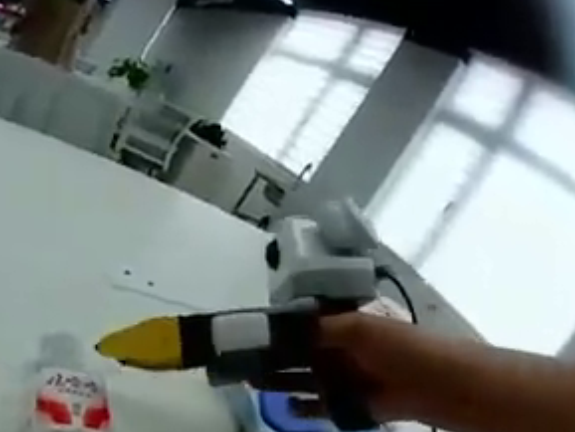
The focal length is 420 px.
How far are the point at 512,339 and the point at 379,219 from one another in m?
1.30

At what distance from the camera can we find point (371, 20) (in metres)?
3.87

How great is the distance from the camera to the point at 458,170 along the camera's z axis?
111.30 inches

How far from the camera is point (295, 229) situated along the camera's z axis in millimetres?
296

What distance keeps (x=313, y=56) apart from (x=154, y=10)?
2.65m

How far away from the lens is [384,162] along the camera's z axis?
3180 millimetres

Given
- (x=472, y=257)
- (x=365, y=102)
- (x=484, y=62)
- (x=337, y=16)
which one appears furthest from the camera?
(x=337, y=16)

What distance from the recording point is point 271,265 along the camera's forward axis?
1.023 feet

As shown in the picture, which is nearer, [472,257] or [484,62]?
[472,257]

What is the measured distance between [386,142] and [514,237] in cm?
123.8

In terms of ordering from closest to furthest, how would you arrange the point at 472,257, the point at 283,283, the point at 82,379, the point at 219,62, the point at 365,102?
the point at 82,379 → the point at 283,283 → the point at 472,257 → the point at 365,102 → the point at 219,62

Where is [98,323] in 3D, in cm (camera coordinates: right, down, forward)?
(-18.4, 10.3, 37.0)

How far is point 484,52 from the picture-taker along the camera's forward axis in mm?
2952

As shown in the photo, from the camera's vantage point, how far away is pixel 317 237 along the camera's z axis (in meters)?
0.29

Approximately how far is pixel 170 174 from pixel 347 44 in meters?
2.19

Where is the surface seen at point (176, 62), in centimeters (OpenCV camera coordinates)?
(-154.7, -241.2, 602.9)

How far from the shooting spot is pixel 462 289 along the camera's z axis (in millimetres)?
2512

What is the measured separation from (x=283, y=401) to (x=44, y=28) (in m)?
2.53

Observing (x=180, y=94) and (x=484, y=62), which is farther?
(x=180, y=94)

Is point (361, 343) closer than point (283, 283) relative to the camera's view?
Yes

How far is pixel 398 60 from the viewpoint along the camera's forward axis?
343.8 cm

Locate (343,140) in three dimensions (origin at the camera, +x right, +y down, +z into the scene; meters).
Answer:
(0.489, -0.644, 3.518)

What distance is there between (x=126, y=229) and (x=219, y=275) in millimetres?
185
